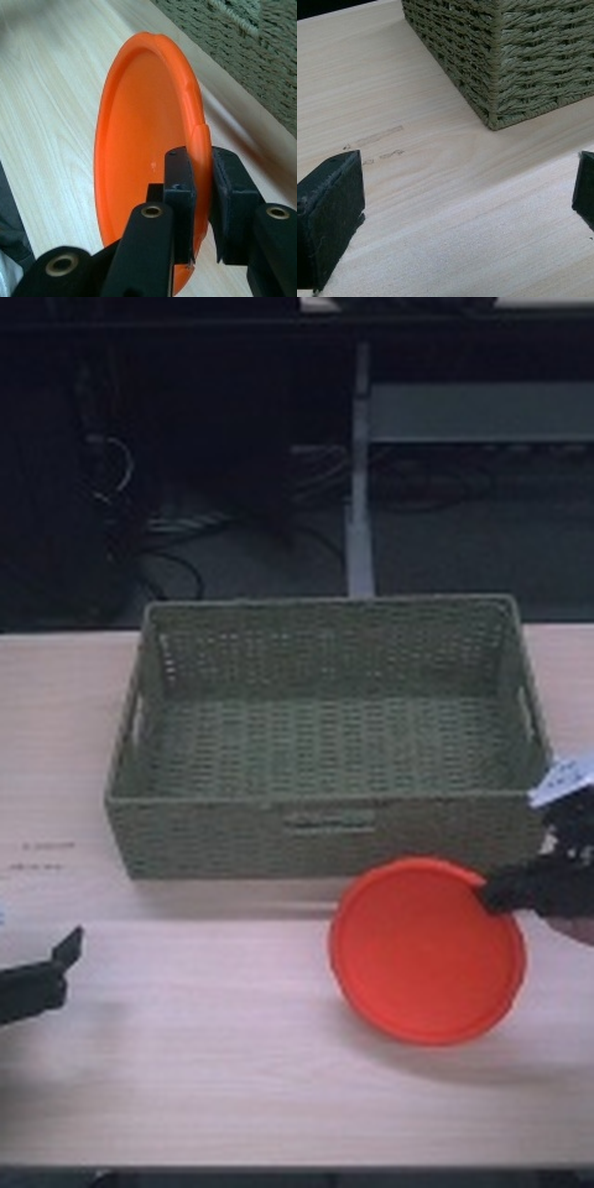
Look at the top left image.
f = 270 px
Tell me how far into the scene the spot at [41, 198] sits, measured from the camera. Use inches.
About 10.9 in.
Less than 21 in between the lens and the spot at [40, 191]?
yes
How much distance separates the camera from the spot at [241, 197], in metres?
Around 0.071 m.
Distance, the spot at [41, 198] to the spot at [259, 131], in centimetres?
I get 21.9 cm.
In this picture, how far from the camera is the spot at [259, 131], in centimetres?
It's 23.1 cm away.
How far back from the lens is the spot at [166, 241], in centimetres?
About 5.9 cm from the camera.
